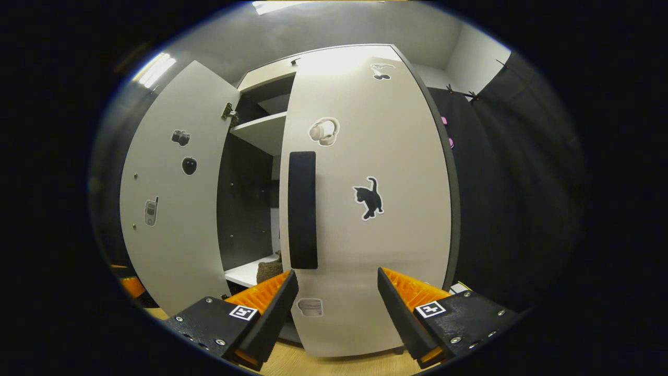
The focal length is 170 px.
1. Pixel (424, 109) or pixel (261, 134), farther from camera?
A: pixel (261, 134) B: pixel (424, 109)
A
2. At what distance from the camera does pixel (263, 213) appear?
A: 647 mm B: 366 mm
A
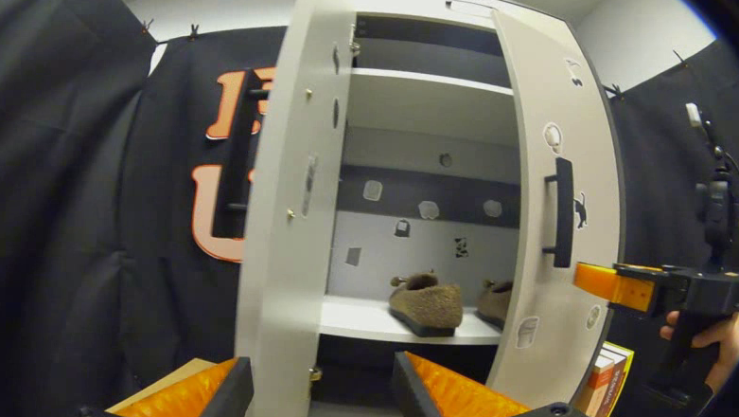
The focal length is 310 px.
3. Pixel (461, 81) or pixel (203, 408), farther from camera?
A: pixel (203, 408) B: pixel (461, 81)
B
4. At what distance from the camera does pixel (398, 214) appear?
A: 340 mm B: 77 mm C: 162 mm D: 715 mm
D
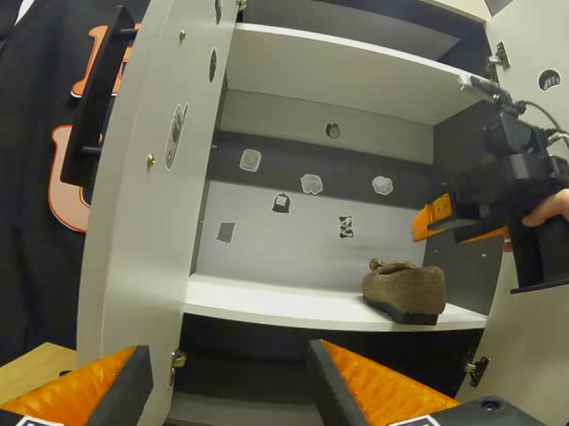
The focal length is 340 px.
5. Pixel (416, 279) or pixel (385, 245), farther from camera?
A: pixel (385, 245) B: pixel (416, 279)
A
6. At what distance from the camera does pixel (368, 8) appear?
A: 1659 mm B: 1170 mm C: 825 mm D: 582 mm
D
